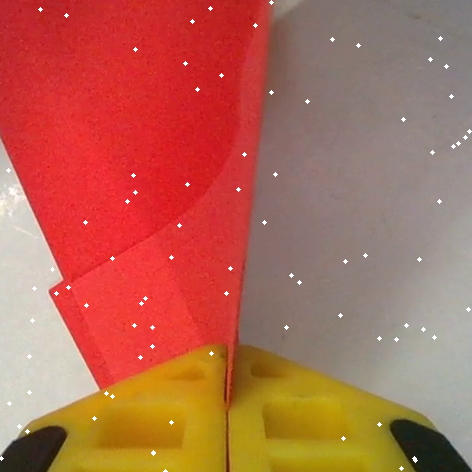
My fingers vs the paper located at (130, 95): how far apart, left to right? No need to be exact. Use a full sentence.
Centering the tool tip on the paper located at (130, 95) calls for a sideways translation of 1 inch to the left.
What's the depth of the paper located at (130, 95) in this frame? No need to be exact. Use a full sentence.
The photo places the paper located at (130, 95) at a depth of 5 inches.
